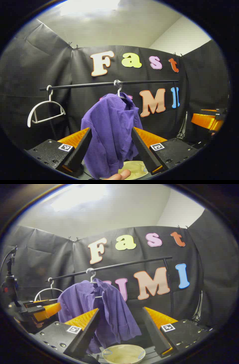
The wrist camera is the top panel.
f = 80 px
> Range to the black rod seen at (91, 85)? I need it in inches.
It's roughly 13.1 in from the lens.
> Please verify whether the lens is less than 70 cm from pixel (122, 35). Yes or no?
No
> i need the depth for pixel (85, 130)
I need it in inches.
Estimated at 4.6 in.
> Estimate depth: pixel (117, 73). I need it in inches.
Around 30.1 in.
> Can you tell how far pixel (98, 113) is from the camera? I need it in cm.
The camera is 23.0 cm from pixel (98, 113).
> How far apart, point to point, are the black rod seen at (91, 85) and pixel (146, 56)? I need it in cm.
85.1 cm
